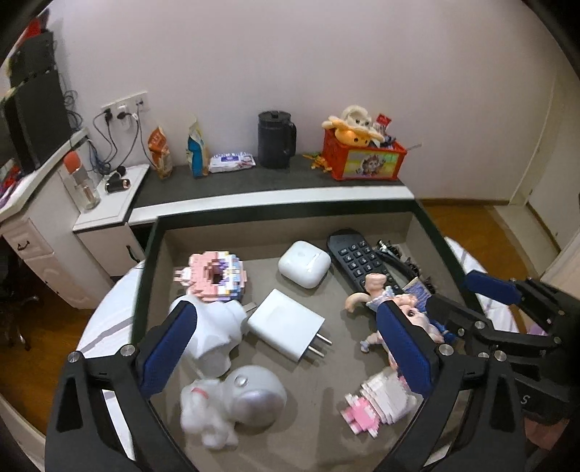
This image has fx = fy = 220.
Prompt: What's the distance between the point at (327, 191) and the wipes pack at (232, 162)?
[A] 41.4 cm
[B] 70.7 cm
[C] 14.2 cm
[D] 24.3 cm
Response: [A] 41.4 cm

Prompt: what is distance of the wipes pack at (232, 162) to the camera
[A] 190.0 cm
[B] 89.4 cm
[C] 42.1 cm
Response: [B] 89.4 cm

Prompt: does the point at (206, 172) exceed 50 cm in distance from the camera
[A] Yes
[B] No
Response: [A] Yes

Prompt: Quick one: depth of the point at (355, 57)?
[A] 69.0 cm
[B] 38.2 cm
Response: [A] 69.0 cm

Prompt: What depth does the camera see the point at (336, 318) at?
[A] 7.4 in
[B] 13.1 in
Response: [A] 7.4 in

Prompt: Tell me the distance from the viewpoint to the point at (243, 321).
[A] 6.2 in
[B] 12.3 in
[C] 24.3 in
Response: [A] 6.2 in

